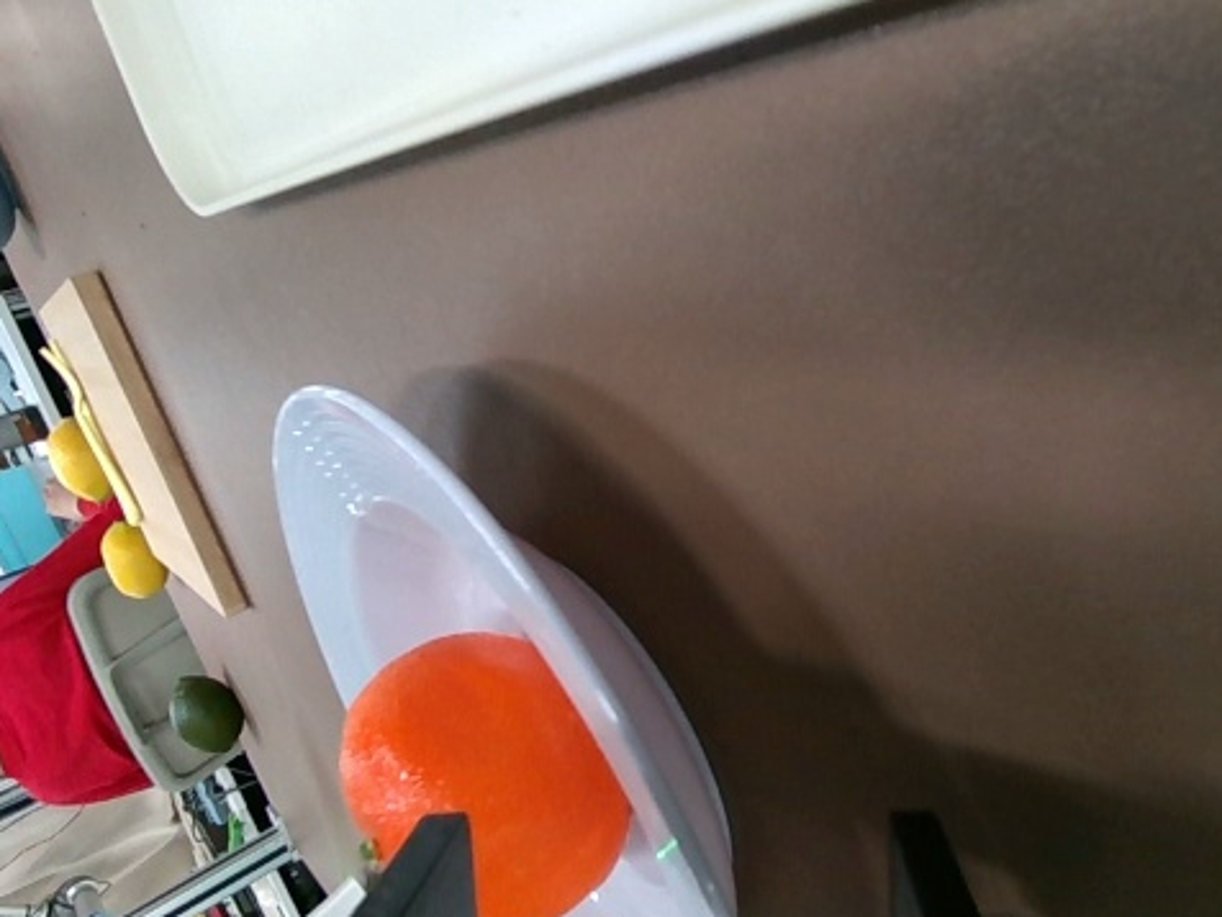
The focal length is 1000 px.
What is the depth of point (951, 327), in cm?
12.3
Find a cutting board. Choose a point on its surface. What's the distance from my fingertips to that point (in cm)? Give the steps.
Where the fingertips would meet: pixel (680, 848), depth ≈ 16.4 cm
Cutting board: pixel (80, 317), depth ≈ 65.6 cm
Ahead = object depth - fingertip depth = 65.6 - 16.4 = 49.2 cm
Right of the fingertips ≈ -43.2 cm
Down from the fingertips ≈ -17.3 cm
Straight-line distance = √(ahead² + right² + down²) = √(49.2² + (-43.2)² + (-17.3)²) = 67.7 cm
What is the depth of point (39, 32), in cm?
47.2
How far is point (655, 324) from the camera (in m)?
0.171
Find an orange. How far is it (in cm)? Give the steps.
Position in the image: (468, 728)
Opposite edges: (397, 662), (564, 912)
Size in the image = √((564 - 397)² + (912 - 662)²) = 301 px
Actual size ≈ 7.0 cm
Depth = focal length · actual size / size in the image = 1000 · 7.0 / 301 = 23.3 cm
